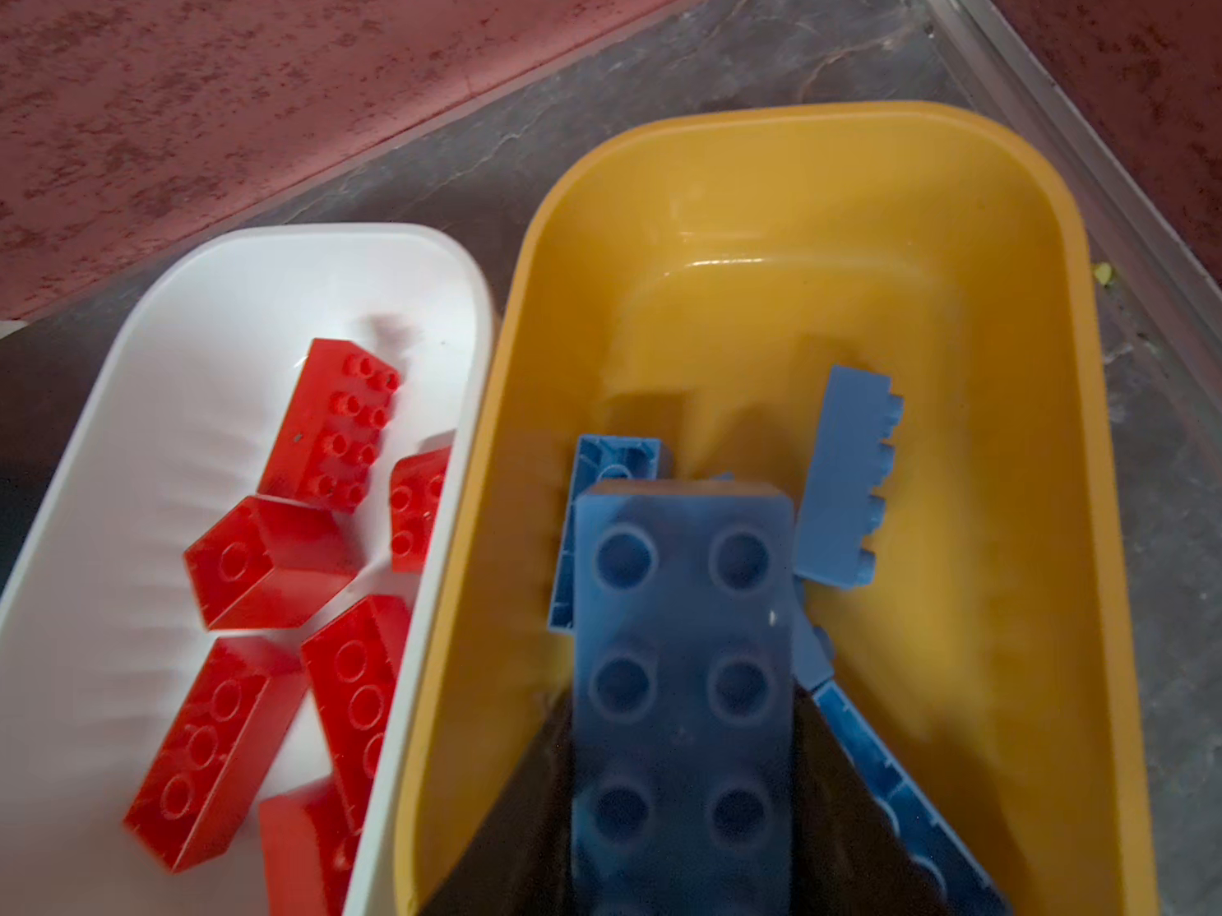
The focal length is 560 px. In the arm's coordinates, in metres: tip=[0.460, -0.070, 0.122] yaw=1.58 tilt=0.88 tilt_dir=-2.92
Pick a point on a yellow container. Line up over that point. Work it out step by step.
Yellow container: at (751, 249)
Going straight down, the gripper lands at: (666, 725)
Offset right in the image ~ 0.013 m
Offset up in the image ~ 0.152 m
Image right, in the arm's axes = (cos(yaw), sin(yaw)) = (cos(1.58), sin(1.58)) = (-0.009, 1.000)
Image up, in the arm's axes = (-sin(yaw), cos(yaw)) = (-1.000, -0.009)
Move = offset right * image right + offset up * image up = 0.013 * (-0.009, 1.000) + 0.152 * (-1.000, -0.009) = (-0.152, 0.012) m
Goal = tip + move = (0.460, -0.070) + (-0.152, 0.012) = (0.308, -0.058) m
Length of the move = sqrt((-0.152)**2 + 0.012**2) = 0.152 m
Already lined up (within 0.02 m)? 0.152 >= 0.02, so no
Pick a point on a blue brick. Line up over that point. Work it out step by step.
Blue brick: at (860, 414)
Going straight down, the gripper lands at: (666, 725)
Offset right in the image ~ 0.046 m
Offset up in the image ~ 0.075 m
Image right, in the arm's axes = (cos(yaw), sin(yaw)) = (cos(1.58), sin(1.58)) = (-0.009, 1.000)
Image up, in the arm's axes = (-sin(yaw), cos(yaw)) = (-1.000, -0.009)
Move = offset right * image right + offset up * image up = 0.046 * (-0.009, 1.000) + 0.075 * (-1.000, -0.009) = (-0.075, 0.045) m
Goal = tip + move = (0.460, -0.070) + (-0.075, 0.045) = (0.385, -0.025) m
Length of the move = sqrt((-0.075)**2 + 0.045**2) = 0.087 m
Already lined up (within 0.02 m)? 0.087 >= 0.02, so no
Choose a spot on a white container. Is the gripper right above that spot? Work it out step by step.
White container: at (93, 646)
Going straight down, the gripper lands at: (666, 725)
Offset right in the image ~ -0.236 m
Offset up in the image ~ 0.013 m
Image right, in the arm's axes = (cos(yaw), sin(yaw)) = (cos(1.58), sin(1.58)) = (-0.009, 1.000)
Image up, in the arm's axes = (-sin(yaw), cos(yaw)) = (-1.000, -0.009)
Move = offset right * image right + offset up * image up = -0.236 * (-0.009, 1.000) + 0.013 * (-1.000, -0.009) = (-0.011, -0.236) m
Goal = tip + move = (0.460, -0.070) + (-0.011, -0.236) = (0.449, -0.306) m
Length of the move = sqrt((-0.011)**2 + (-0.236)**2) = 0.236 m
Lined up (within 0.02 m)? 0.236 >= 0.02, so no
